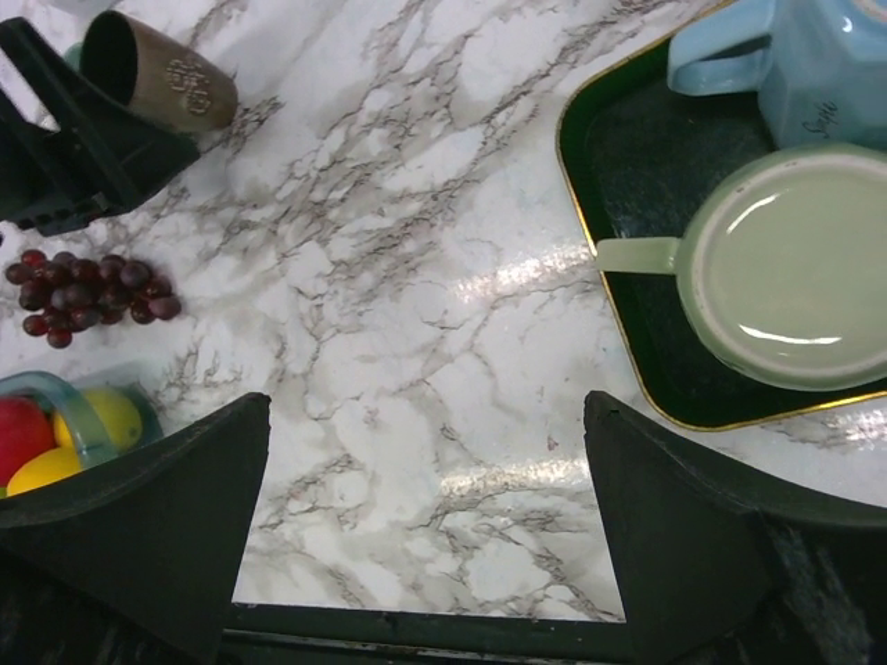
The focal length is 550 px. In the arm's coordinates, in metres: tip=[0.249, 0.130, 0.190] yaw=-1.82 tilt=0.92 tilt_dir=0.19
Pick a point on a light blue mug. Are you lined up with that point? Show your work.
Light blue mug: pixel (811, 56)
Where the gripper would land if it went straight down: (593, 350)
Error right in the image ≈ 0.092 m
Error up in the image ≈ 0.101 m
Image right, in the arm's axes = (cos(yaw), sin(yaw)) = (cos(-1.82), sin(-1.82)) = (-0.247, -0.969)
Image up, in the arm's axes = (-sin(yaw), cos(yaw)) = (0.969, -0.247)
Move = error right × image right + error up × image up = 0.092 × (-0.247, -0.969) + 0.101 × (0.969, -0.247) = (0.075, -0.114) m
Goal = tip + move = (0.249, 0.130) + (0.075, -0.114) = (0.324, 0.016) m
Distance to move = √(0.075² + (-0.114)²) = 0.136 m
Lined up (within 0.02 m)? 0.136 ≥ 0.02, so no
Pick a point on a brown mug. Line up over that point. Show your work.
Brown mug: pixel (153, 75)
Where the gripper would land if it went straight down: (593, 350)
Error right in the image ≈ -0.256 m
Error up in the image ≈ 0.173 m
Image right, in the arm's axes = (cos(yaw), sin(yaw)) = (cos(-1.82), sin(-1.82)) = (-0.247, -0.969)
Image up, in the arm's axes = (-sin(yaw), cos(yaw)) = (0.969, -0.247)
Move = error right × image right + error up × image up = -0.256 × (-0.247, -0.969) + 0.173 × (0.969, -0.247) = (0.231, 0.205) m
Goal = tip + move = (0.249, 0.130) + (0.231, 0.205) = (0.480, 0.335) m
Distance to move = √(0.231² + 0.205²) = 0.309 m
Lined up before the move (within 0.02 m)? 0.309 ≥ 0.02, so no
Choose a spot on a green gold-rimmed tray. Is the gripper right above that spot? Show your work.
Green gold-rimmed tray: pixel (645, 151)
Where the gripper would land if it went straight down: (593, 350)
Error right in the image ≈ 0.027 m
Error up in the image ≈ 0.103 m
Image right, in the arm's axes = (cos(yaw), sin(yaw)) = (cos(-1.82), sin(-1.82)) = (-0.247, -0.969)
Image up, in the arm's axes = (-sin(yaw), cos(yaw)) = (0.969, -0.247)
Move = error right × image right + error up × image up = 0.027 × (-0.247, -0.969) + 0.103 × (0.969, -0.247) = (0.093, -0.052) m
Goal = tip + move = (0.249, 0.130) + (0.093, -0.052) = (0.342, 0.078) m
Distance to move = √(0.093² + (-0.052)²) = 0.107 m
Lined up (within 0.02 m)? 0.107 ≥ 0.02, so no
